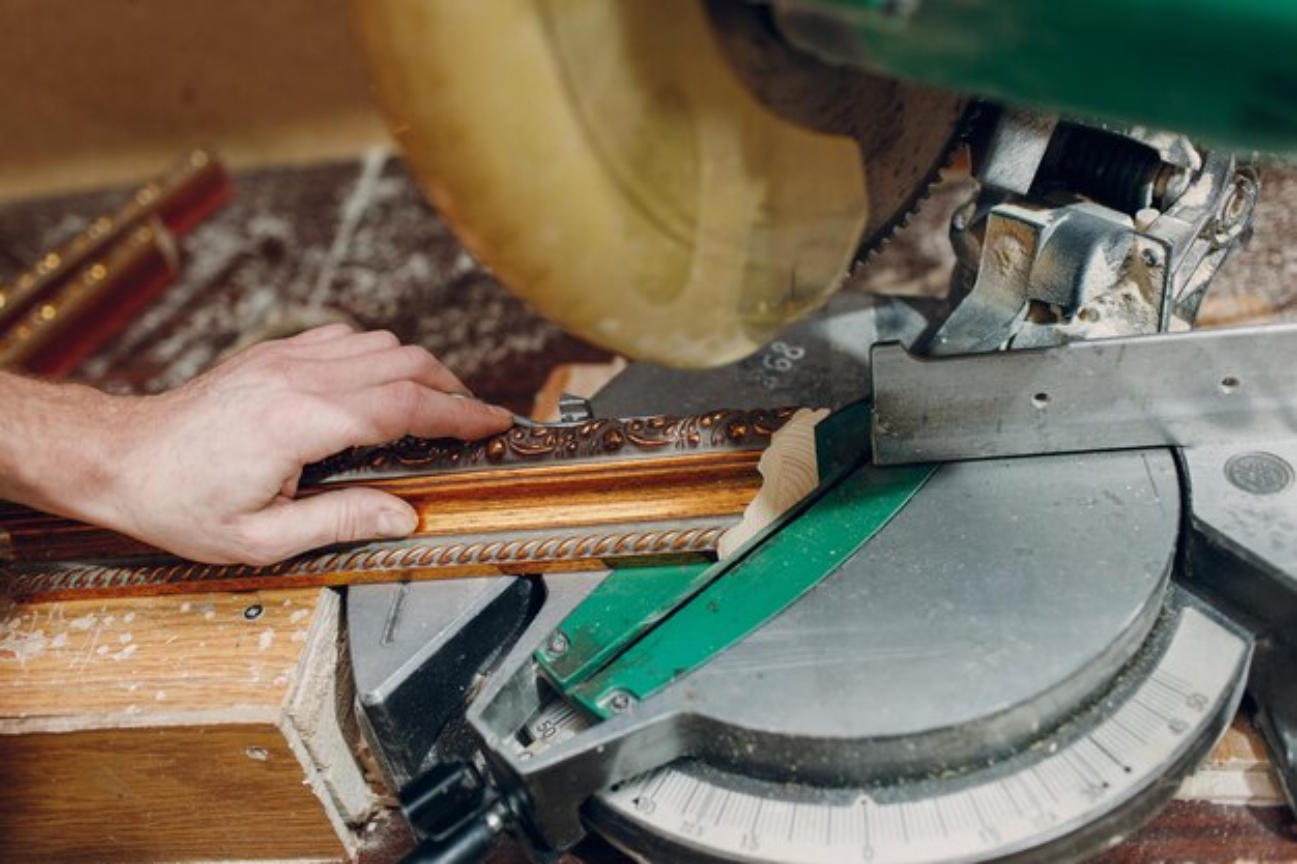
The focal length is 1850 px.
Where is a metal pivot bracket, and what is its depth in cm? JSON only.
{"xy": [1088, 235], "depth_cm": 76.2}
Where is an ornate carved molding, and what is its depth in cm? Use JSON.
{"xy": [556, 446], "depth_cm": 82.4}
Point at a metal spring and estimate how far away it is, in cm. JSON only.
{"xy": [1107, 168], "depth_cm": 78.5}
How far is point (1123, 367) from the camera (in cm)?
75.6
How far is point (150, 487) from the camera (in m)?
0.790
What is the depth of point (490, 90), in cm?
60.8
